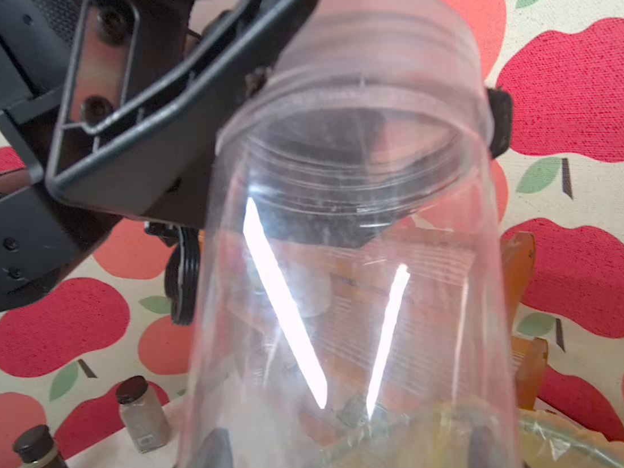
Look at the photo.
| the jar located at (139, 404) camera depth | 58 centimetres |
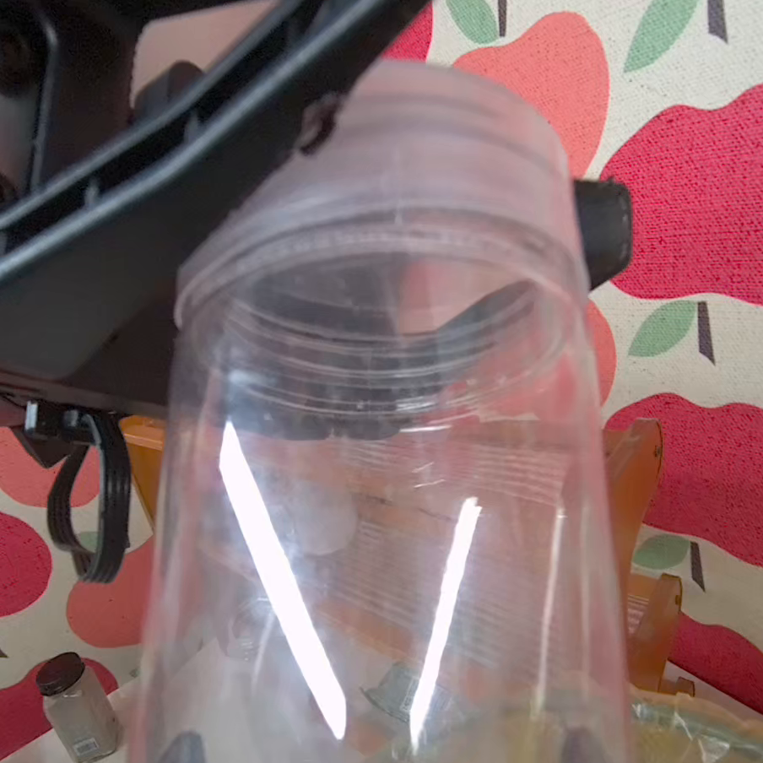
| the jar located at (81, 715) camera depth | 58 centimetres |
